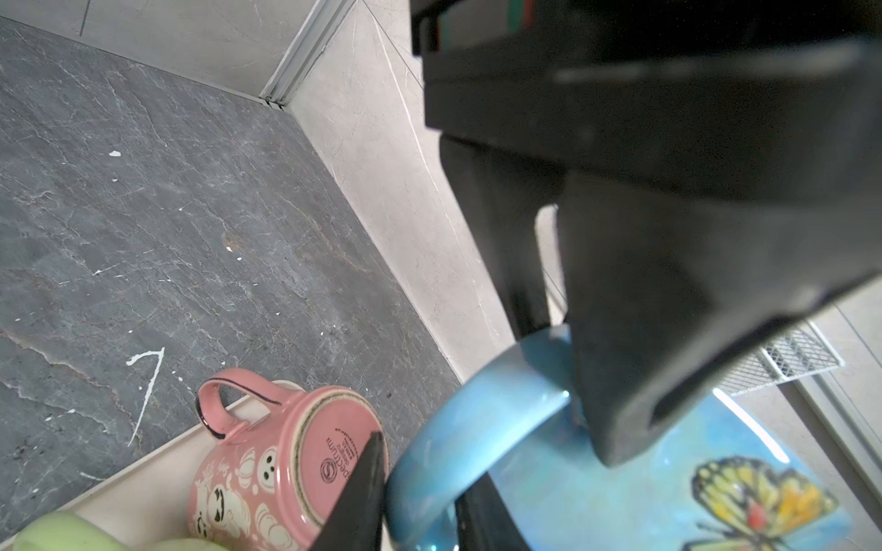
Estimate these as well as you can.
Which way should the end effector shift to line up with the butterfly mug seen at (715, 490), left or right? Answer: right
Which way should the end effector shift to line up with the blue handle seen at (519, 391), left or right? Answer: right
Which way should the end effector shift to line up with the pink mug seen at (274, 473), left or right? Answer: left
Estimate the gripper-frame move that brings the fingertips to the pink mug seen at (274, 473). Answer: 7.9 cm left, 7.0 cm down, 3.8 cm forward
